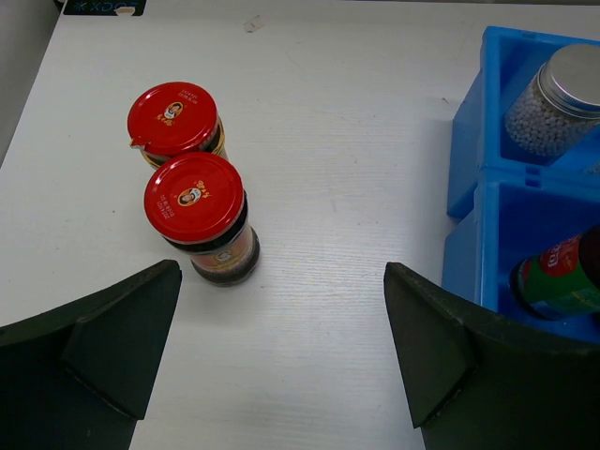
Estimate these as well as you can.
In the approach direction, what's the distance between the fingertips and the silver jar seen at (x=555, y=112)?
14.9 centimeters.
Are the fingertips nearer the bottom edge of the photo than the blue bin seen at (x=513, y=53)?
Yes.
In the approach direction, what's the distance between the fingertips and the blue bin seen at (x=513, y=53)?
25.6 centimeters.
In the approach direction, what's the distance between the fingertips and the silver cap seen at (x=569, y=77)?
16.1 centimeters.
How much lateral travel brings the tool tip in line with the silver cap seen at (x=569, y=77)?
Right 19.6 centimeters.
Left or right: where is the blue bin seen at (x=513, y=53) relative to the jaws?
Right.
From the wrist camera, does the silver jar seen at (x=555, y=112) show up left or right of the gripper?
Right.
